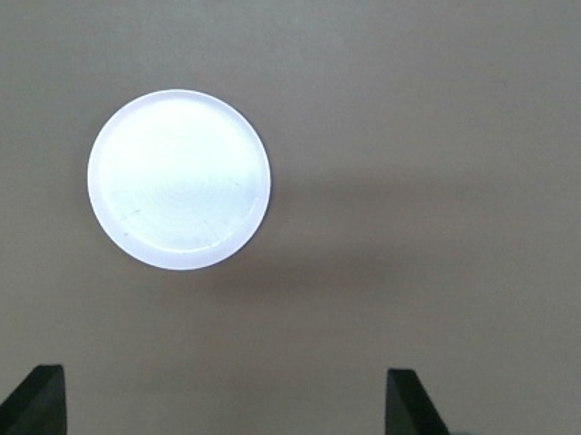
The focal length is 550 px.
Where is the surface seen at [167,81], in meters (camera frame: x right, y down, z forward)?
(-0.124, -0.137, 0.537)

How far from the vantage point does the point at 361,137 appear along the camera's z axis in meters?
0.56

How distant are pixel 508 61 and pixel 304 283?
305mm

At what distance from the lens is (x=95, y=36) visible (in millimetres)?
525

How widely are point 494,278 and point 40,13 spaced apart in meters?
0.54

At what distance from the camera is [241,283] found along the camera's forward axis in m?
0.58

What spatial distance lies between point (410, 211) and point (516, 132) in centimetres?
13.3

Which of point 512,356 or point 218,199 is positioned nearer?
point 218,199

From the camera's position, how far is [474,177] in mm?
568

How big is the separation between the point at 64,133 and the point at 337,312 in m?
0.34

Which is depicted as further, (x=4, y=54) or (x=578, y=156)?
(x=578, y=156)

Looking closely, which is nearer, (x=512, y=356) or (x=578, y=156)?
(x=578, y=156)

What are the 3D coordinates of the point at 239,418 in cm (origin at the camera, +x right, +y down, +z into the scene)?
(-5.7, 22.1, 61.5)

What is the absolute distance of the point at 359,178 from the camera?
22.21 inches

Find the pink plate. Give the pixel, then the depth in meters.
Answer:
(180, 182), 0.552 meters

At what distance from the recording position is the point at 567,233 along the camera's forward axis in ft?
1.91

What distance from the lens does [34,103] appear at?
1.759 feet

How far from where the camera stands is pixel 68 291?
1.900ft
